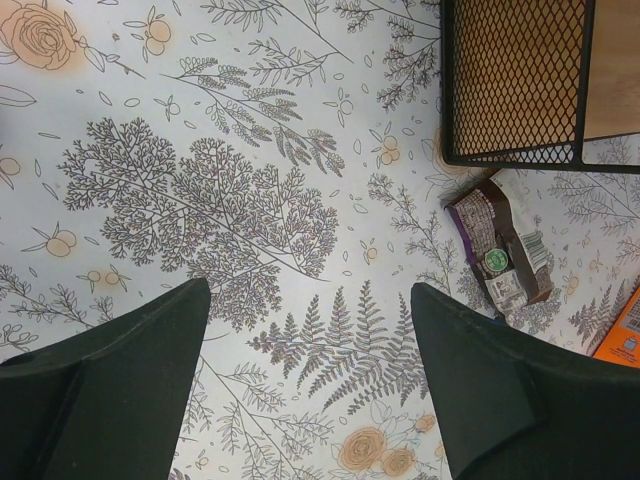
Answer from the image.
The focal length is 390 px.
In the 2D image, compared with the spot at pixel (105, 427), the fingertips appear higher.
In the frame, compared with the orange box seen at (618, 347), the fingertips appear higher.
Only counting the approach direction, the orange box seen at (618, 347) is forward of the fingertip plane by 75 mm.
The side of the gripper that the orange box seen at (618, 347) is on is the right.
